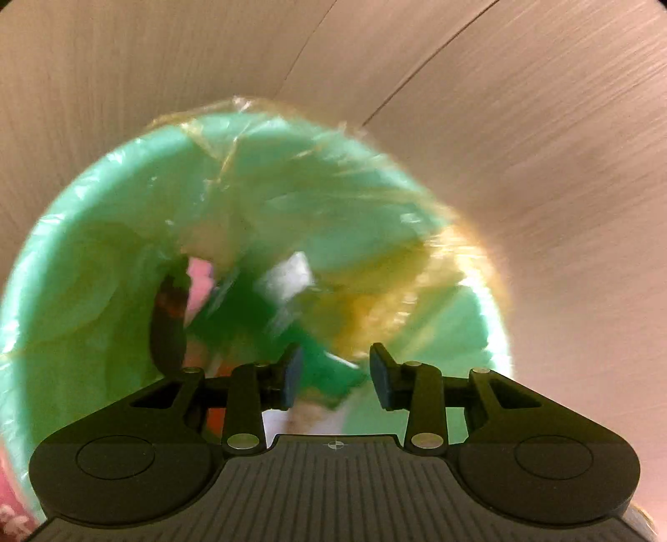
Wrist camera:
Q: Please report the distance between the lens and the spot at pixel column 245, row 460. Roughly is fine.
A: 54 mm
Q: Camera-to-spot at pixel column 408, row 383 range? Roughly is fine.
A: 97 mm
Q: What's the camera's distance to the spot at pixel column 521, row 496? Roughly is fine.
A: 38 mm
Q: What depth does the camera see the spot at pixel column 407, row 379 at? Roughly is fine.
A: 99 mm
